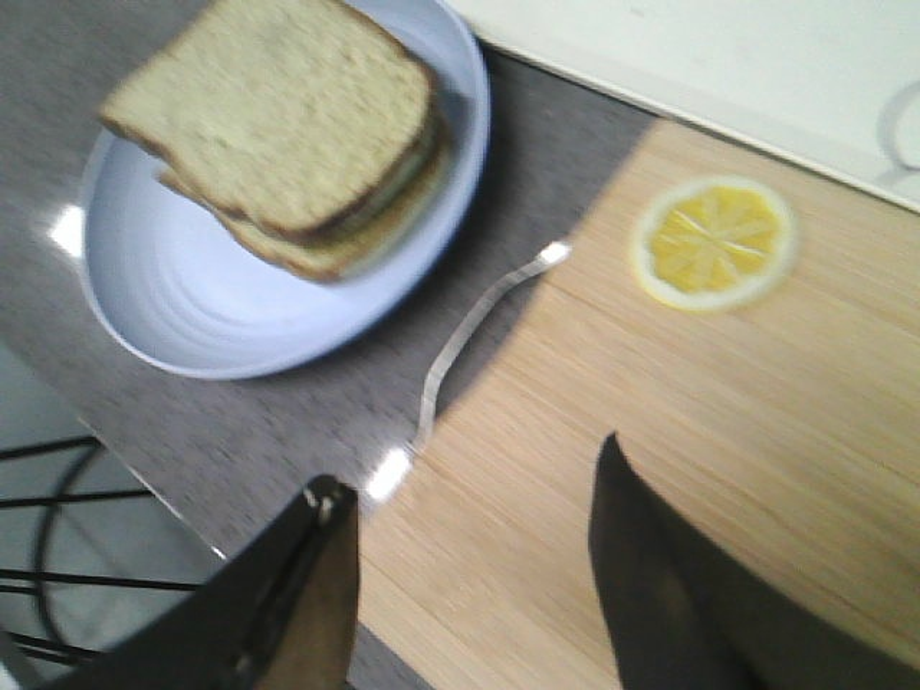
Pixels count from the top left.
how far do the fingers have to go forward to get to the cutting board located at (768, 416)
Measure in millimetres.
127
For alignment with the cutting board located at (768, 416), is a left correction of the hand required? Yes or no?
no
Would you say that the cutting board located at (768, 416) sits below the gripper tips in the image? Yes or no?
no
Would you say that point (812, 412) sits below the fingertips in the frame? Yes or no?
no
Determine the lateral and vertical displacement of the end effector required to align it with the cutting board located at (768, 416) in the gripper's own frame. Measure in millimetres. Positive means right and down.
106, 46
